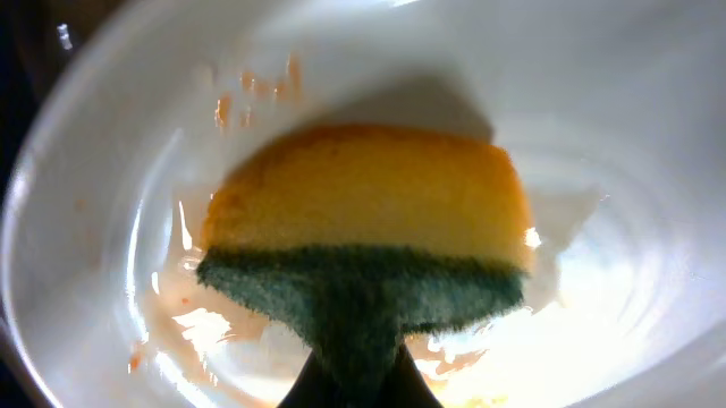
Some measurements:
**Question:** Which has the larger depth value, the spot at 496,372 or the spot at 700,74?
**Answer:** the spot at 496,372

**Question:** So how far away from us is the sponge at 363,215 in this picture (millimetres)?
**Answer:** 70 mm

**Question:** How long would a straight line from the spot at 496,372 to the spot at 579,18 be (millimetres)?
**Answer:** 97 mm

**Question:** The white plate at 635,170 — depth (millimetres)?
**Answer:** 79 mm

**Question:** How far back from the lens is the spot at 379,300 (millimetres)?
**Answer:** 69 mm

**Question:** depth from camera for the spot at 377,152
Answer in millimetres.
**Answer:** 73 mm

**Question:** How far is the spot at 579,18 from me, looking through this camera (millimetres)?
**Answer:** 61 mm

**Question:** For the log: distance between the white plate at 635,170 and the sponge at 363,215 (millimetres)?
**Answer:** 60 mm

